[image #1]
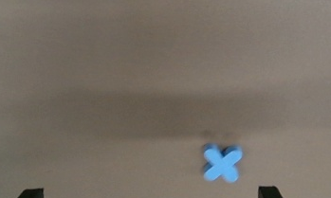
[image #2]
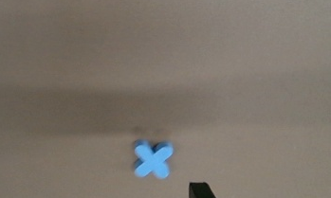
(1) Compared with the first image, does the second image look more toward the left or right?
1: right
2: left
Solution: 1
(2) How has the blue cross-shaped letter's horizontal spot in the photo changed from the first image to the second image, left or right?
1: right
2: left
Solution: 2
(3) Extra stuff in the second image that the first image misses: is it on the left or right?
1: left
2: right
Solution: 2
